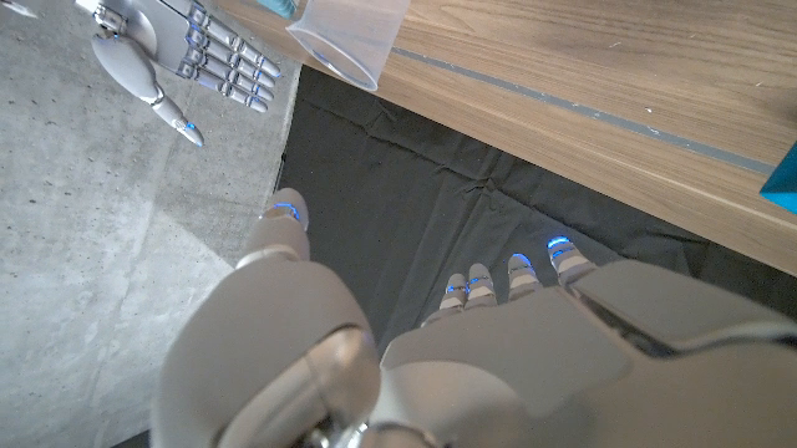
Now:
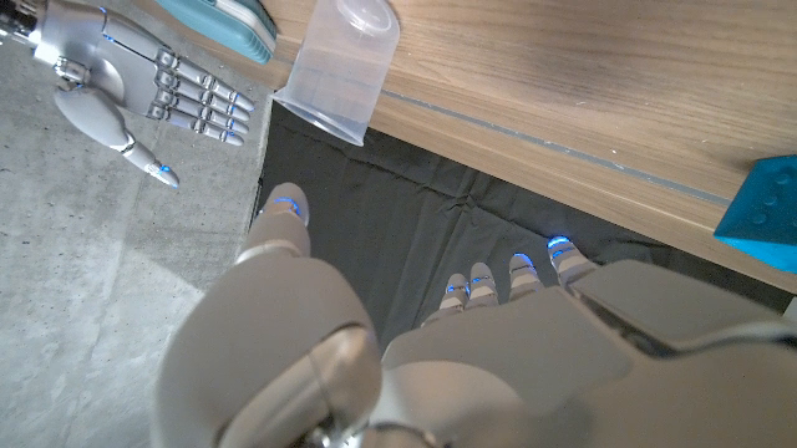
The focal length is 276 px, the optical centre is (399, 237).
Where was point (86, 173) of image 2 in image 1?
[123, 133]
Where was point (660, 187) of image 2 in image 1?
[701, 157]
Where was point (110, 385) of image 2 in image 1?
[136, 337]
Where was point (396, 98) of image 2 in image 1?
[418, 61]
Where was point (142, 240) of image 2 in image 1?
[170, 203]
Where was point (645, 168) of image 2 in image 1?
[685, 131]
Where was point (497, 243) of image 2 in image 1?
[515, 229]
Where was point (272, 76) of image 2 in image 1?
[301, 48]
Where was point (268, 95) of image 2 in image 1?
[295, 69]
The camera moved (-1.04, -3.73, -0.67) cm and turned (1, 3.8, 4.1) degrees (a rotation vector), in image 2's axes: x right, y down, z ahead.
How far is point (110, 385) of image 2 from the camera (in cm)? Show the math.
Match in image 1: (136, 337)
Lens distortion: small, but non-square pixels can throw off triangulation
Depth by eye: about 86.3 cm
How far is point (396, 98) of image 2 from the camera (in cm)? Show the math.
Match in image 1: (418, 61)
Lens distortion: small, but non-square pixels can throw off triangulation
Depth by eye: about 40.1 cm
